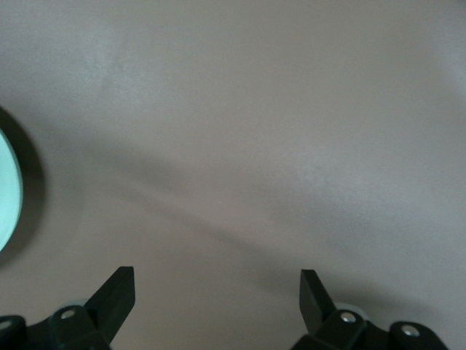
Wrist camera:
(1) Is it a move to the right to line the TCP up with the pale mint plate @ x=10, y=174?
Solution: Nope
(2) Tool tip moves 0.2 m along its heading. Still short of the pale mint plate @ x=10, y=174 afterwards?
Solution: Nope
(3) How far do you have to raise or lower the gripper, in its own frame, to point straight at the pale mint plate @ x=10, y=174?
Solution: Up: 0.057 m
